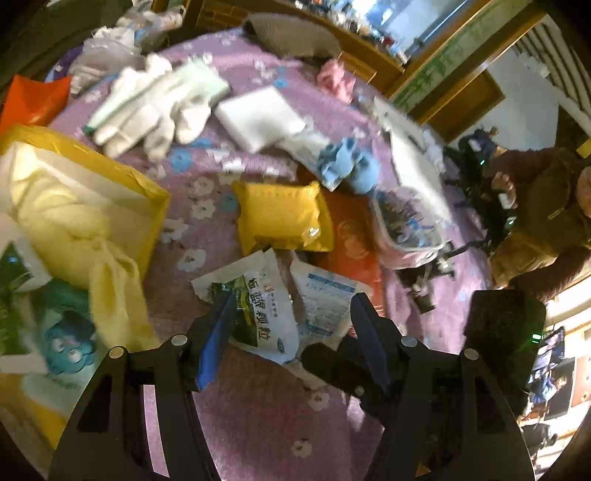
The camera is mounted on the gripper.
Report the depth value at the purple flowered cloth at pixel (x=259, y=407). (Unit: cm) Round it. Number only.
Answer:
13
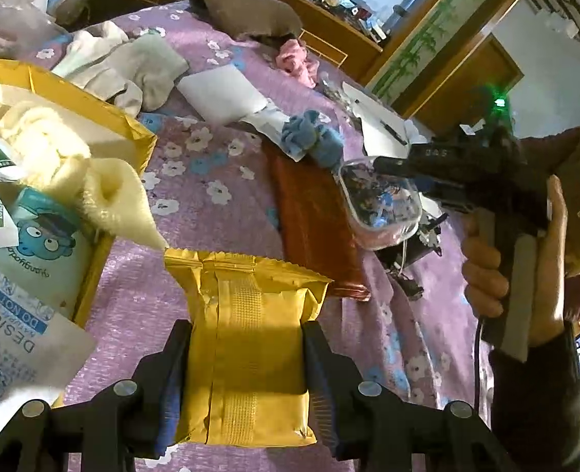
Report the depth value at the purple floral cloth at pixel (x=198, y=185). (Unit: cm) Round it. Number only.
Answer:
24
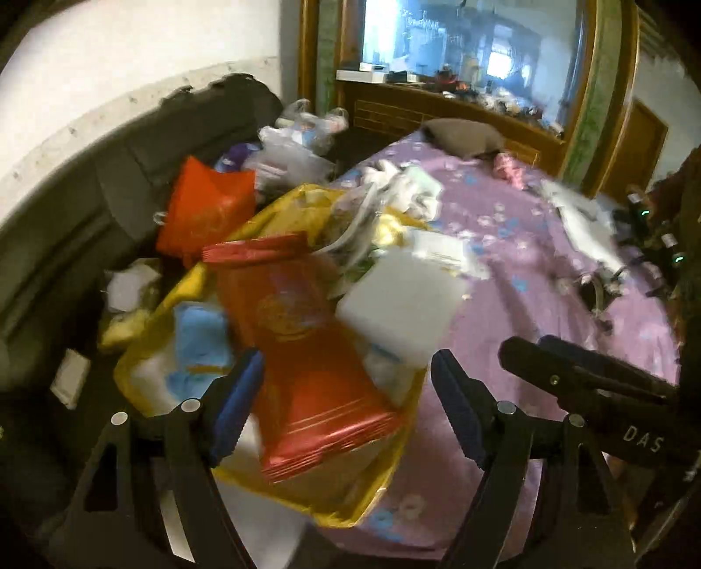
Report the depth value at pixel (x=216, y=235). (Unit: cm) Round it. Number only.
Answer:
63
